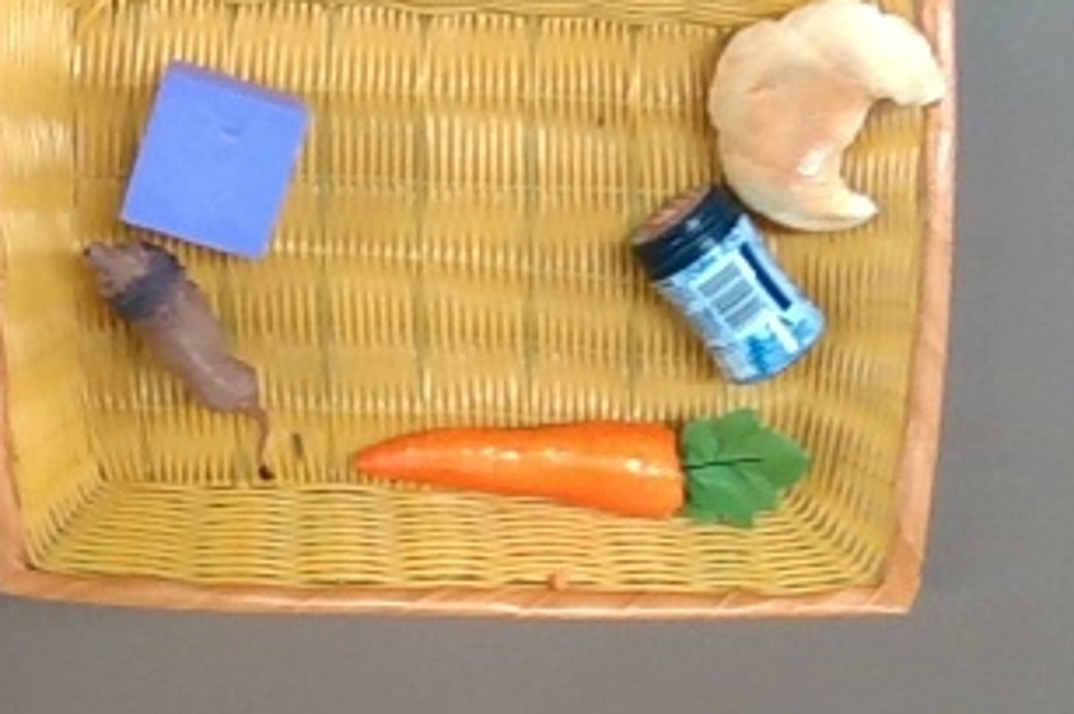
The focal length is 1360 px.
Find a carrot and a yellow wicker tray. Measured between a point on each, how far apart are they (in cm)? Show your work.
Carrot: pixel (725, 467), depth ≈ 58.5 cm
Yellow wicker tray: pixel (502, 64), depth ≈ 58.8 cm
Gap across the image ≈ 19.9 cm
Depth gap = 58.8 - 58.5 = 0.3 cm
Straight-line distance = √(gap across the image² + depth gap²) = √(19.9² + 0.3²) = 19.9 cm
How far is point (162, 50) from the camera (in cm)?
57.8
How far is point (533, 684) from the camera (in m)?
0.637
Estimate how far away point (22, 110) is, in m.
0.544
